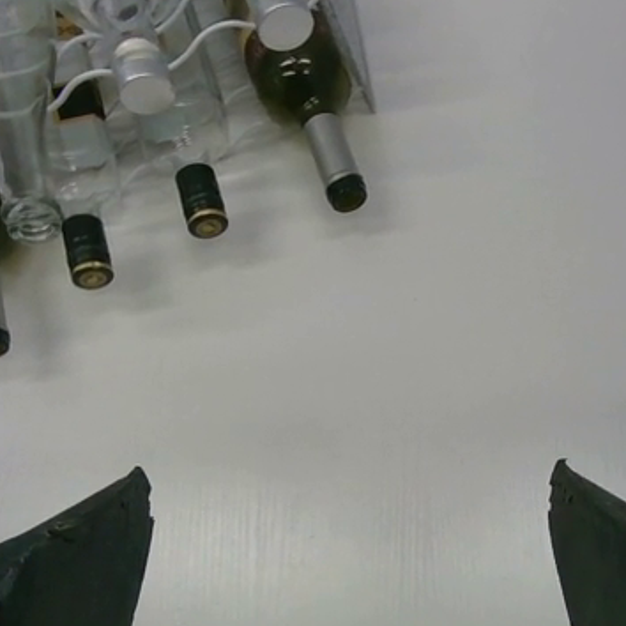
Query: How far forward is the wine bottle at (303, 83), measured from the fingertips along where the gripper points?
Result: 41.3 centimetres.
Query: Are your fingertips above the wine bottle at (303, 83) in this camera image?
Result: No.
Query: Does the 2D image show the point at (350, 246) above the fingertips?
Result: Yes.
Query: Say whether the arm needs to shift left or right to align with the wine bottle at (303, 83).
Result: Left for the wine bottle at (303, 83).
